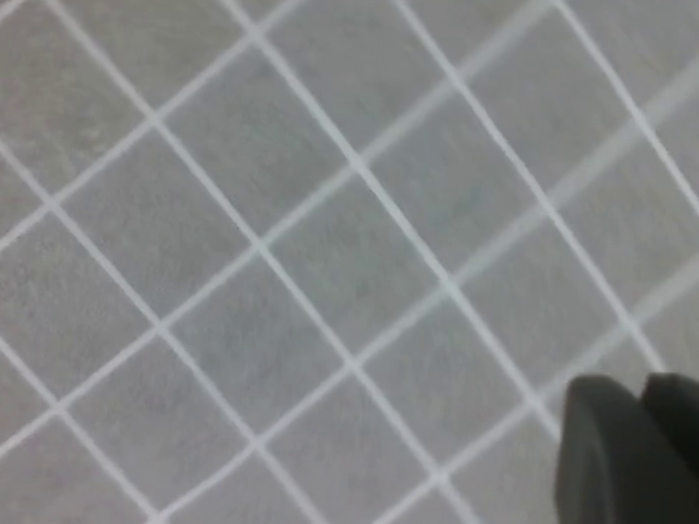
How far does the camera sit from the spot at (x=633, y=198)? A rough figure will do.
From where the picture was taken, the spot at (x=633, y=198) is about 29 centimetres away.
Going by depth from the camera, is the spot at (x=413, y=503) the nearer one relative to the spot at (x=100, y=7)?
No
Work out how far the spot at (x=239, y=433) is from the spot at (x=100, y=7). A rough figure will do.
The estimated distance from the spot at (x=100, y=7) to the spot at (x=239, y=433) is 14 centimetres.
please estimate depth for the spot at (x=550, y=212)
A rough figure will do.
From the viewpoint of this photo, the spot at (x=550, y=212) is 28 centimetres away.
